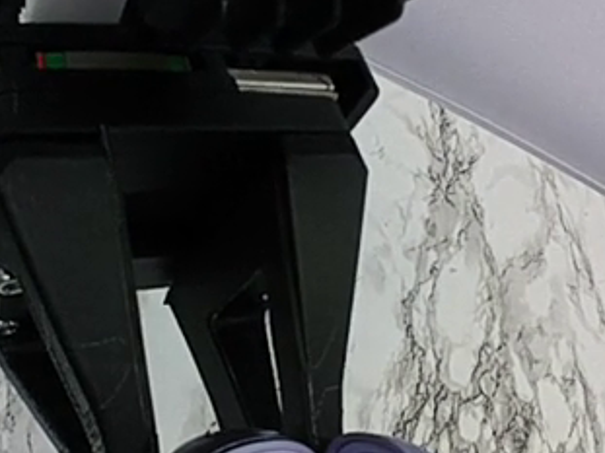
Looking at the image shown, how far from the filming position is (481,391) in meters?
0.466

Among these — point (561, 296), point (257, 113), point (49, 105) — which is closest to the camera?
point (49, 105)

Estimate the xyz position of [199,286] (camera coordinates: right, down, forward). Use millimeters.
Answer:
(-24, 14, 152)

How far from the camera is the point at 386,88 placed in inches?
22.47

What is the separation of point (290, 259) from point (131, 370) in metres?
0.035

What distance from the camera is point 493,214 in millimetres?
563

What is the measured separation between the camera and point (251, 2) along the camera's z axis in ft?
0.267

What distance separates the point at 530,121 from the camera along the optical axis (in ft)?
2.315

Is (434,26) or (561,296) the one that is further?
(434,26)

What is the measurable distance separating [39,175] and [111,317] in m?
0.024

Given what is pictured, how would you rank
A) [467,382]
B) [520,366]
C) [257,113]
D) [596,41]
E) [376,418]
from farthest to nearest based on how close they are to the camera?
[596,41]
[520,366]
[467,382]
[376,418]
[257,113]

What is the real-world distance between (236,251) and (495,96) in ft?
1.969

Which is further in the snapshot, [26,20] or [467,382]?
[467,382]

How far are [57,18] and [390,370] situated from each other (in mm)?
365

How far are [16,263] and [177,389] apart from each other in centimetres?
27.1

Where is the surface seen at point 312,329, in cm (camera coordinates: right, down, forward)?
(0.2, 1.8, 11.7)

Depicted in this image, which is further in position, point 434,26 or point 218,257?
point 434,26

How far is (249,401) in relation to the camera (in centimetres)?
13.9

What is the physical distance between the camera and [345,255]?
0.124 metres

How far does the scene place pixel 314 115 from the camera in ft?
0.420

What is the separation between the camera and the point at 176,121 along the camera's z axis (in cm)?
11.0

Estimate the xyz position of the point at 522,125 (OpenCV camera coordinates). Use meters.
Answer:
(0.244, -0.111, 0.713)

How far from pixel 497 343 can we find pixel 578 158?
1.170ft
